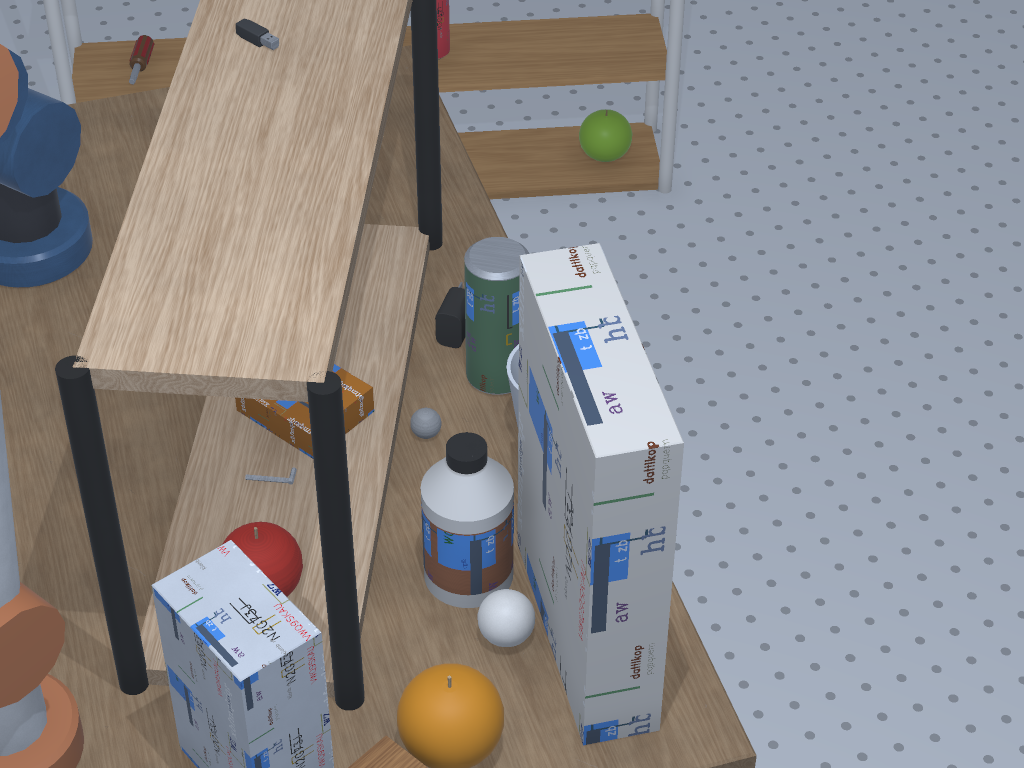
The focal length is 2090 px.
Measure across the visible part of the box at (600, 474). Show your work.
True size ≈ 35.2 cm
Endpoints: (598, 742), (602, 249)
Apparent size = sqrt((602 - 598)^2 + (742 - 249)^2) = 493 px
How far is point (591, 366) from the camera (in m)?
1.34
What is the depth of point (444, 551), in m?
1.54
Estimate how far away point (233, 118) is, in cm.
149.4
